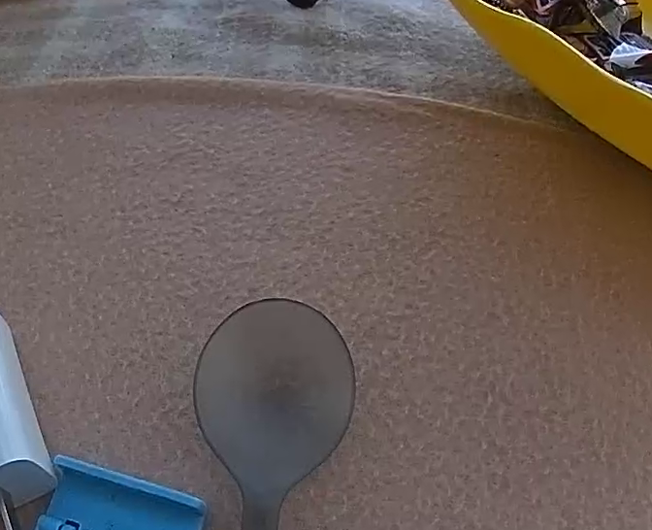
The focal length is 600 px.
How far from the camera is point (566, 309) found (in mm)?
160

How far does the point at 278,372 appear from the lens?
0.459 feet

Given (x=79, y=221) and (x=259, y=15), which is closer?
(x=79, y=221)

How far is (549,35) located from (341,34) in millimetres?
103

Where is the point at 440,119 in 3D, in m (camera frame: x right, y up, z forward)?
(0.040, 0.051, 0.201)

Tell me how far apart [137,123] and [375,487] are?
0.139 meters

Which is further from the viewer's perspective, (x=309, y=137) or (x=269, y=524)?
(x=309, y=137)

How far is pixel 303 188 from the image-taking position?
17.7 cm

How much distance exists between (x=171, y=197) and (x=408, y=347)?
0.266 ft

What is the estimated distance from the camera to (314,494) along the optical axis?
12.5 cm

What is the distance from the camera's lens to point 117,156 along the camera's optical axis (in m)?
0.182

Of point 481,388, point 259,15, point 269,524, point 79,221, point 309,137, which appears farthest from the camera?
point 259,15

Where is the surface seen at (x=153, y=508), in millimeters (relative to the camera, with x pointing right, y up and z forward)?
(-37, -52, 118)

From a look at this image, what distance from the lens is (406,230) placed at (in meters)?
0.171

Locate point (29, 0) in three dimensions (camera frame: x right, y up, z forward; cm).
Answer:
(-13.7, 14.0, 25.2)

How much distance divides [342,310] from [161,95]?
106mm

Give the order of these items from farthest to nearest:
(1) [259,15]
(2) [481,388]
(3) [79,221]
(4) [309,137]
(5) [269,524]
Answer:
1. (1) [259,15]
2. (4) [309,137]
3. (3) [79,221]
4. (2) [481,388]
5. (5) [269,524]

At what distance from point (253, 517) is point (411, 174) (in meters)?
0.113

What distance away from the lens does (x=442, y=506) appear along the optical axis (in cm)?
12.6

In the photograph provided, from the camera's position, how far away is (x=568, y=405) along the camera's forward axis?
0.469 feet

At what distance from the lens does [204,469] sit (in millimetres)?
127

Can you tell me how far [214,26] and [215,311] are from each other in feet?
0.453

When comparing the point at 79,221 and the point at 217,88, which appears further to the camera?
the point at 217,88
